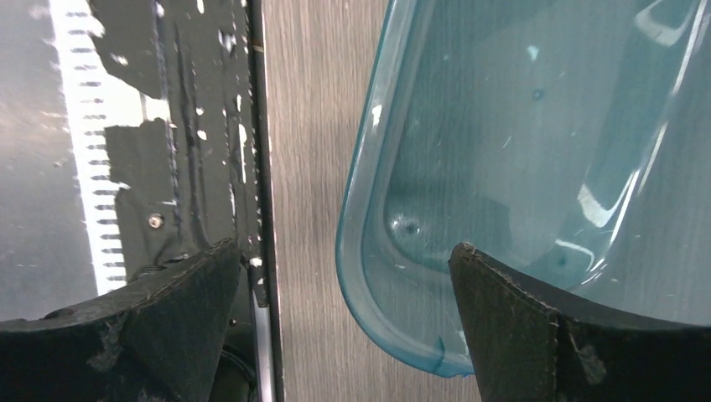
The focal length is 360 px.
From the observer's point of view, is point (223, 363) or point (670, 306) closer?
point (223, 363)

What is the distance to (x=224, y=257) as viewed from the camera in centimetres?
13.1

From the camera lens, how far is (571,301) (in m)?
0.085

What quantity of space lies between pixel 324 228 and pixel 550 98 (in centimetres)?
19.3

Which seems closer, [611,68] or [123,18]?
[123,18]

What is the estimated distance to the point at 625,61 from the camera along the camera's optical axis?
0.859 ft

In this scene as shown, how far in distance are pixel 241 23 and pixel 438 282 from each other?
0.240 meters

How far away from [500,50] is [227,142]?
0.677ft

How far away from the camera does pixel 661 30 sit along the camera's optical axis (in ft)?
0.848

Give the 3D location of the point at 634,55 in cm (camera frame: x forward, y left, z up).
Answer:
(26.1, -20.6, 10.9)

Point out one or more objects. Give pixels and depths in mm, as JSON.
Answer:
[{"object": "desk", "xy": [306, 101], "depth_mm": 258}, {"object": "teal plastic tub", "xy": [520, 168], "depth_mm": 274}]

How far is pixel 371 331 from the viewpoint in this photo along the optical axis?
20.3cm

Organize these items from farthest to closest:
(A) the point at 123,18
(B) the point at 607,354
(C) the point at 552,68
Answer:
1. (C) the point at 552,68
2. (A) the point at 123,18
3. (B) the point at 607,354

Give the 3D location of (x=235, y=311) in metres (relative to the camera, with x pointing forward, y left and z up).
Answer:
(0.278, 0.089, -0.081)

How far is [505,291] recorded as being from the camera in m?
0.097

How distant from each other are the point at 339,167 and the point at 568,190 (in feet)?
0.582

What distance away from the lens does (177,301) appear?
0.095 metres

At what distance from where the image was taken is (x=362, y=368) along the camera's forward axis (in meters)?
0.302
